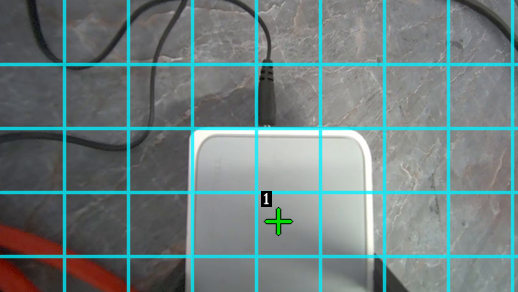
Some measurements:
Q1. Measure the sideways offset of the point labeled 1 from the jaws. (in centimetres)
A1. right 0.2cm

